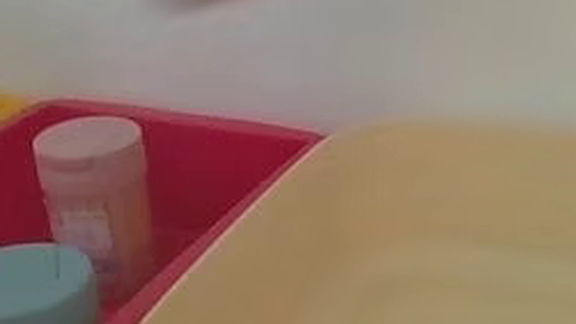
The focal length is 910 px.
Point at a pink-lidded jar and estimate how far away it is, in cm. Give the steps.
Pixel: (90, 157)
Opposite edges: (50, 217), (147, 200)
Size in the image = sqrt((147 - 50)^2 + (217 - 200)^2) = 98 px
Actual size ≈ 4.5 cm
Distance = focal length * actual size / size in the image = 910 * 4.5 / 98 = 41.8 cm
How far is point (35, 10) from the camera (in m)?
0.51
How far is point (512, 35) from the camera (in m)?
0.44
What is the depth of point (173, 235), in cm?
49.3
